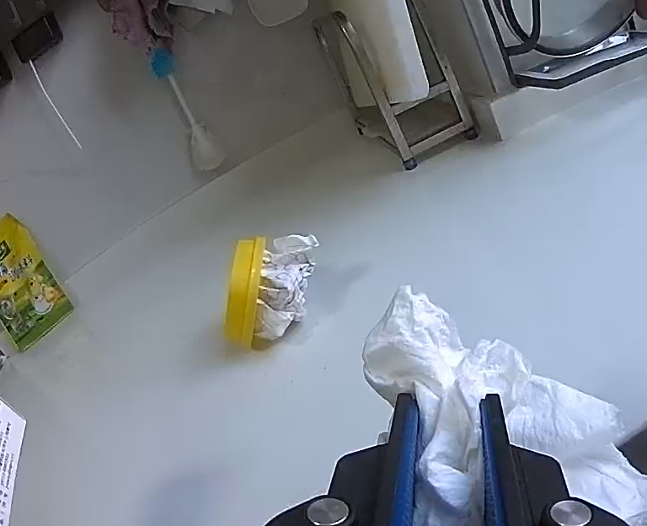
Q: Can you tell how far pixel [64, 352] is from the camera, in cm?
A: 58.0
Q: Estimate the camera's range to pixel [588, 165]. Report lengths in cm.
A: 34.6
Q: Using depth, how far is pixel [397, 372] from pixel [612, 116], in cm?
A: 39.8
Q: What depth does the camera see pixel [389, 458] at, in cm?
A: 8.9
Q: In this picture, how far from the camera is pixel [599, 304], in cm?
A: 23.1
